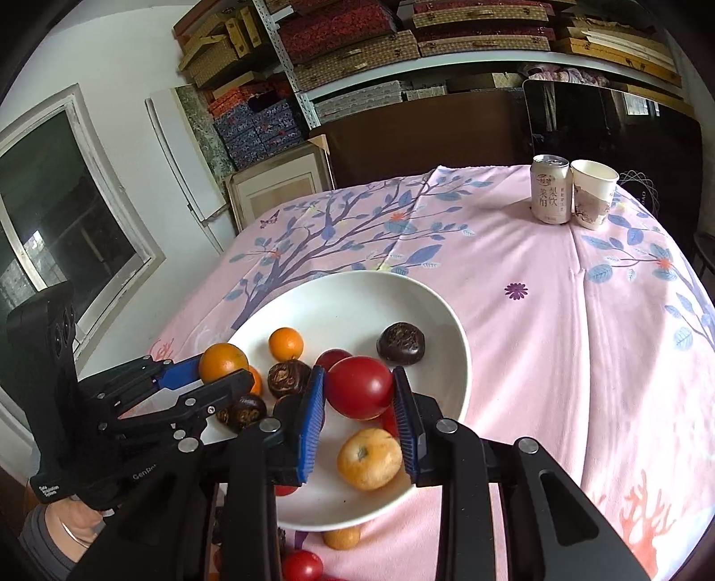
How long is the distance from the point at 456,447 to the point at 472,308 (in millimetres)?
217

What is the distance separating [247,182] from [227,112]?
472 millimetres

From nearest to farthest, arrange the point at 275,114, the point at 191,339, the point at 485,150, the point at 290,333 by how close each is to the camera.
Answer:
the point at 290,333 → the point at 191,339 → the point at 485,150 → the point at 275,114

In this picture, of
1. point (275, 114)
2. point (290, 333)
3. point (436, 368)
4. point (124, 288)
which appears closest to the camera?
point (436, 368)

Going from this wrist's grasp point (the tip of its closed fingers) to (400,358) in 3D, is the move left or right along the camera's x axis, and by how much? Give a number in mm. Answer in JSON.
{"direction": "right", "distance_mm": 32}

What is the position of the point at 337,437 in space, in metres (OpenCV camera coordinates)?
(-0.018, 0.107, 0.203)

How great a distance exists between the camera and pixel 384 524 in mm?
146

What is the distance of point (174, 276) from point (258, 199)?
0.594 m

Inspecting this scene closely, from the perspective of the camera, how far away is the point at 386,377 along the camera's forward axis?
111 millimetres

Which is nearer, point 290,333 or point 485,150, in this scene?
point 290,333

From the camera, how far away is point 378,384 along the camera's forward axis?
0.108 m

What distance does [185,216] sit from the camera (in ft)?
3.889

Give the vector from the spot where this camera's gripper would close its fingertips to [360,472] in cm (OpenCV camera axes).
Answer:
(0.0, 6.8, 2.0)

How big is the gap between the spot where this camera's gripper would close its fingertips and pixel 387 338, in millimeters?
101

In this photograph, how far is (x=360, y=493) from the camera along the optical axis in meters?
0.156

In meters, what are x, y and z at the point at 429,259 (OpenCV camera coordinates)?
(0.088, -0.057, 0.338)

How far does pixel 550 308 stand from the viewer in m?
0.223

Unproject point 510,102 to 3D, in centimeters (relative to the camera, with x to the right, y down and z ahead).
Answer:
(56.3, -75.5, 70.3)

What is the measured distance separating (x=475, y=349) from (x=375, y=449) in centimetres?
12.7

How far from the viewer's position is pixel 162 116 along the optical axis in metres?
0.889

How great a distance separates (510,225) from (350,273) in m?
0.237

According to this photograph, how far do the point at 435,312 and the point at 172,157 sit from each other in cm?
151.7

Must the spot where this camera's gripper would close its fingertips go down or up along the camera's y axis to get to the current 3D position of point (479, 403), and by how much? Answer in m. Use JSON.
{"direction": "down", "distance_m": 0.040}

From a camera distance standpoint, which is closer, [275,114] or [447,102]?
[447,102]

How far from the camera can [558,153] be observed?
0.702 meters

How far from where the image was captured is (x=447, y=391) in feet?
0.605

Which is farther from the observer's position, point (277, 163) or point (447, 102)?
point (277, 163)
